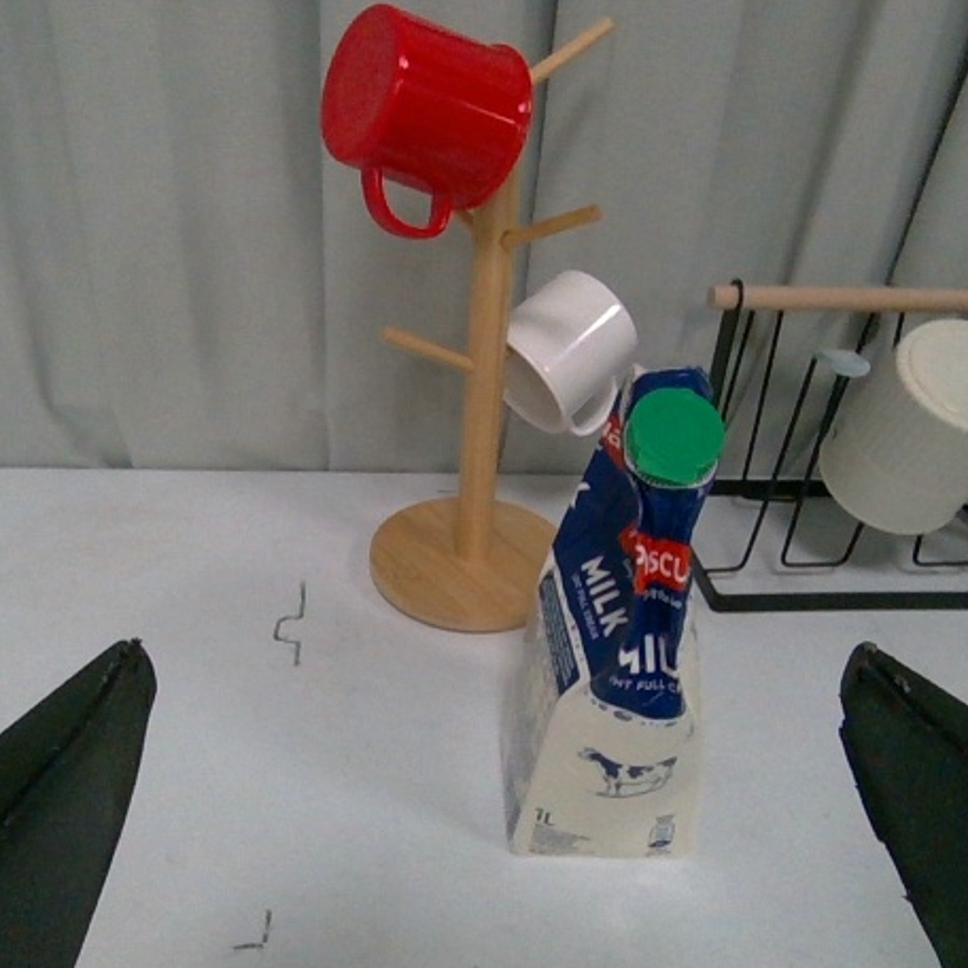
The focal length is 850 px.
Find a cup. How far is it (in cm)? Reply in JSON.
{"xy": [425, 109], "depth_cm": 34.7}
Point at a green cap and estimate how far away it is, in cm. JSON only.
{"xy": [673, 436], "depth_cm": 26.9}
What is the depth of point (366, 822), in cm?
37.7
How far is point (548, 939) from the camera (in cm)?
33.2
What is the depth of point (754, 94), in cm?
47.2
